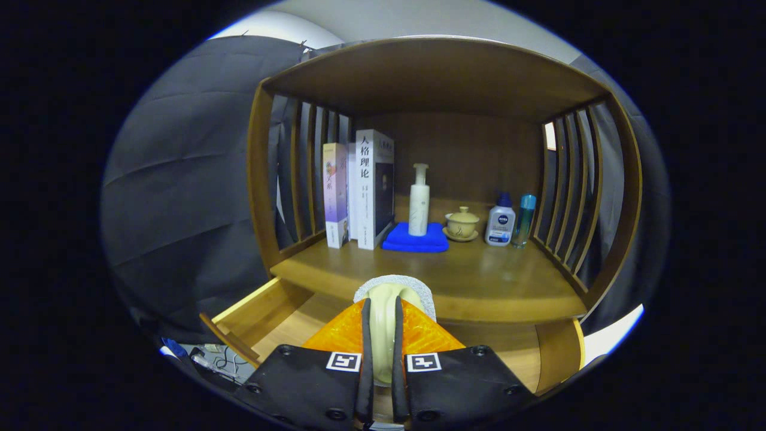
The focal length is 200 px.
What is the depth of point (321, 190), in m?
0.415
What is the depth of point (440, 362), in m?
0.057
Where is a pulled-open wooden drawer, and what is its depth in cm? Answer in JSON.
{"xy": [257, 307], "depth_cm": 24.0}
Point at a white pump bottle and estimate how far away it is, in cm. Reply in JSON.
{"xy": [419, 201], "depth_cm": 41.6}
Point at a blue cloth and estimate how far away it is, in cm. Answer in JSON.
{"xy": [416, 239], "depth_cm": 38.8}
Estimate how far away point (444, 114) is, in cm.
43.5
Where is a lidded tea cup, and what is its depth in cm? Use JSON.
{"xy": [461, 224], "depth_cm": 40.9}
